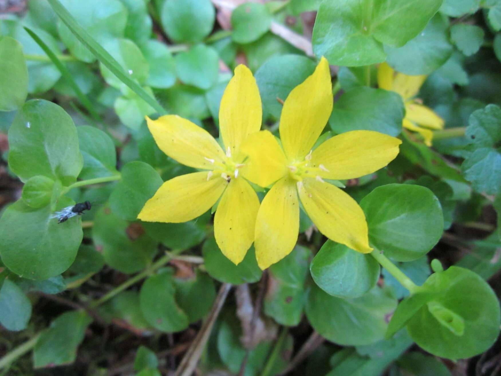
Measured from the camera, the black fly is 6.7cm away.
The distance from the camera to the green stem at x=134, y=279 comes out to 9.1cm.
In this image, the depth of point x=359, y=79 is roughly 8.1cm.
Relative to the camera, the yellow flower petal at x=306, y=112 sits at a depth of 6.2cm.
Point x=415, y=198 appears at a camera distance of 6.7cm.
Seen from the camera, the narrow grass blade at x=65, y=74 lies at a depth of 8.2cm.
The round green leaf at x=349, y=316 lies at roughly 8.8cm from the camera.
Point x=387, y=294 is at a depth of 9.0cm.
